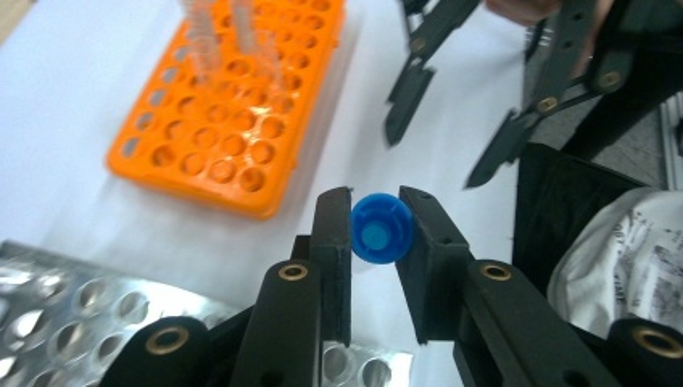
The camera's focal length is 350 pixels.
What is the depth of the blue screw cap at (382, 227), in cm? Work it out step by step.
Real size ≈ 1.8 cm
Edge pixels: (382, 194), (382, 263)
Size in the image = 263 - 194 = 69 px
Depth = focal length · real size / size in the image = 350 · 1.8 / 69 = 9.1 cm
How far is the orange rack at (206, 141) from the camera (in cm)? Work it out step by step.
Real size ≈ 12.8 cm
Edge pixels: (157, 63), (309, 114)
Size in the image = √((309 - 157)² + (114 - 63)²) = 160 px
Depth = focal length · real size / size in the image = 350 · 12.8 / 160 = 28.0 cm
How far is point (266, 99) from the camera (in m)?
0.28
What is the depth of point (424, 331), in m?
0.08
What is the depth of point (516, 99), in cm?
35.4
